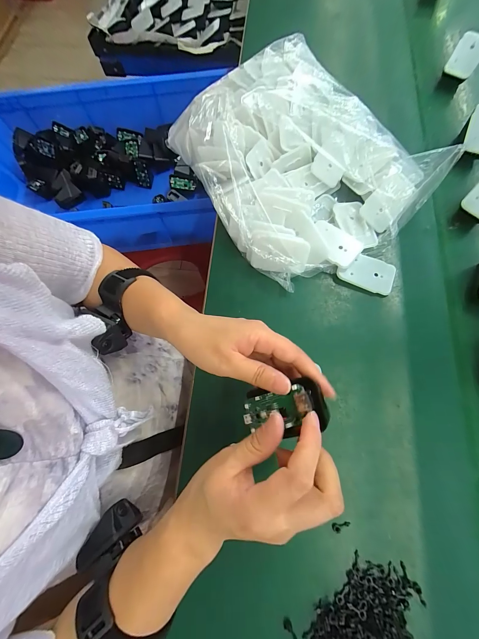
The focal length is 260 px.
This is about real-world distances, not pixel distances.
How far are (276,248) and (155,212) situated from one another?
32.5 cm

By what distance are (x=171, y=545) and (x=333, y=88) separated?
1.819ft

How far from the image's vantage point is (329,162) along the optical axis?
1.100 ft

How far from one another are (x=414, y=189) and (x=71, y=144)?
0.757 meters

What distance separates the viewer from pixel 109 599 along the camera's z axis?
199 millimetres

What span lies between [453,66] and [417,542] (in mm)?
635

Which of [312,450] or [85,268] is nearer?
[312,450]

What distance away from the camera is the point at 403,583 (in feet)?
0.767

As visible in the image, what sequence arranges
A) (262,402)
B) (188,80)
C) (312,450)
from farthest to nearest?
(188,80), (262,402), (312,450)

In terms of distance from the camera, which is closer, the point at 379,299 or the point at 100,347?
the point at 100,347

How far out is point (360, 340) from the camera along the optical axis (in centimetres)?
30.5

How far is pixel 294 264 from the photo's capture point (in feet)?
1.029

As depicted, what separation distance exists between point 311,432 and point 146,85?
79.6 centimetres

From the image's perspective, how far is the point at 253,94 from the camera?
0.331m

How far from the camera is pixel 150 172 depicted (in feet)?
2.200

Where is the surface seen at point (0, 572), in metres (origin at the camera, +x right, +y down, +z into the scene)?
(-0.140, 0.148, 0.150)

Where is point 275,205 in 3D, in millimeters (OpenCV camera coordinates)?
(44, -140, 315)

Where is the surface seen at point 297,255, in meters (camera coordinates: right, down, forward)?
(0.070, -0.077, 0.310)

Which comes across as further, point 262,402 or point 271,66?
point 271,66

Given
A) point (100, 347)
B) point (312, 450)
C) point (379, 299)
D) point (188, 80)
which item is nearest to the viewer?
point (312, 450)

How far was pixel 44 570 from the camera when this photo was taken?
7.40 inches

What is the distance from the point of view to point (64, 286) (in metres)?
0.257

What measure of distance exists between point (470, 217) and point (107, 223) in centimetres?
60.8
